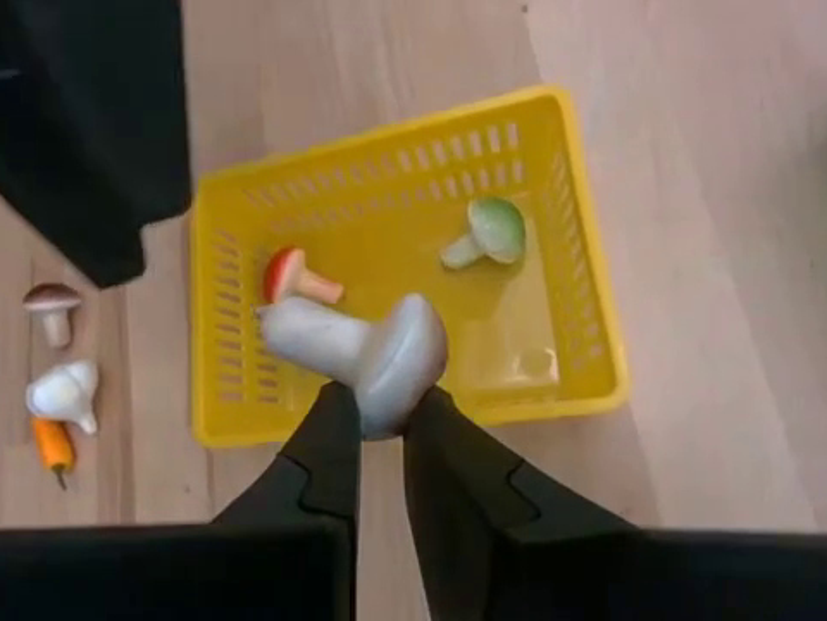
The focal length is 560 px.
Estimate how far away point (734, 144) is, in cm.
22.0
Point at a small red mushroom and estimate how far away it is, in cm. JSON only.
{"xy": [288, 278], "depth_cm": 24.8}
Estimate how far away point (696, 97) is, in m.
0.23
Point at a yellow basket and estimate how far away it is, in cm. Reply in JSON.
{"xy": [360, 199], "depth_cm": 24.7}
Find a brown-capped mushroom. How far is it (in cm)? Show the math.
Pixel: (50, 301)
Edge pixels: (41, 284), (70, 329)
Span in the image = √((70 - 41)² + (329 - 284)²) = 54 px
Actual span ≈ 2.9 cm
Depth = focal length · actual span / span in the image = 560 · 2.9 / 54 = 30.1 cm
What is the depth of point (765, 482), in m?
0.20
